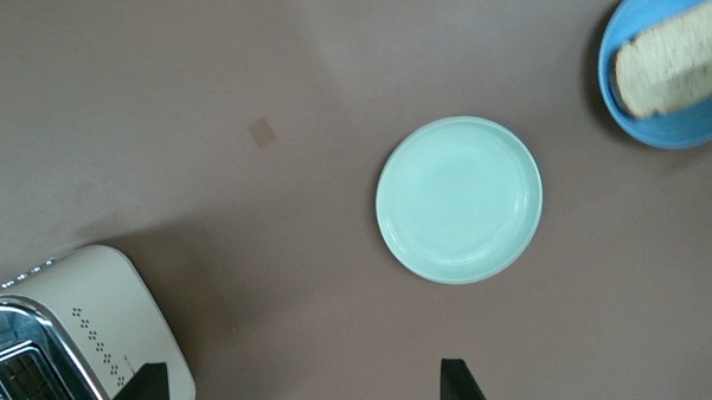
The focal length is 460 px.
How much should the claw move across and up or down to aim at the mint-green plate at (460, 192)?
A. left 15.9 cm, then down 3.4 cm B. left 15.9 cm, then up 3.4 cm C. right 15.9 cm, then down 3.4 cm D. right 15.9 cm, then up 3.4 cm
-> D. right 15.9 cm, then up 3.4 cm
Estimate the distance from the fingertips to the toaster.
A. 33.5 cm B. 71.9 cm C. 7.3 cm D. 15.6 cm
-> A. 33.5 cm
How far does the hand have to reach forward to get level with the mint-green plate?
A. 39.5 cm B. 71.5 cm C. 234.0 cm D. 129.4 cm
-> A. 39.5 cm
